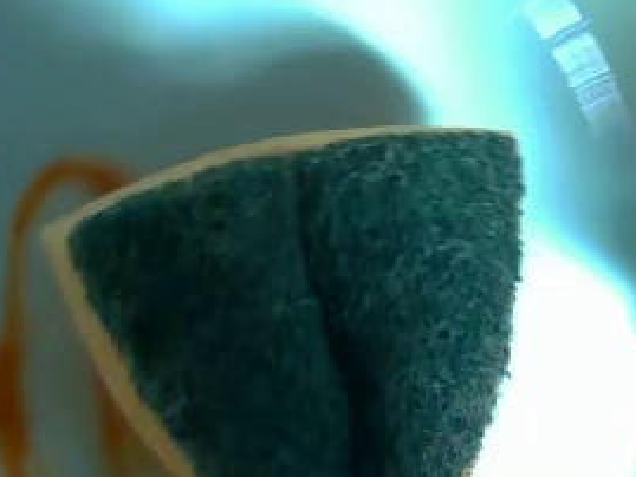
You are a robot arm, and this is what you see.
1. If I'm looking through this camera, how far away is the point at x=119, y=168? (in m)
0.117 meters
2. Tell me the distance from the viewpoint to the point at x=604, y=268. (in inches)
5.7 inches
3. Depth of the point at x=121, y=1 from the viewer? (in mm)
118 millimeters
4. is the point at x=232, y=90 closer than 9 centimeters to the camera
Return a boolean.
False
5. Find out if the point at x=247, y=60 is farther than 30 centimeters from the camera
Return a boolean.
False
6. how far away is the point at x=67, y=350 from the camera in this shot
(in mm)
108 millimeters
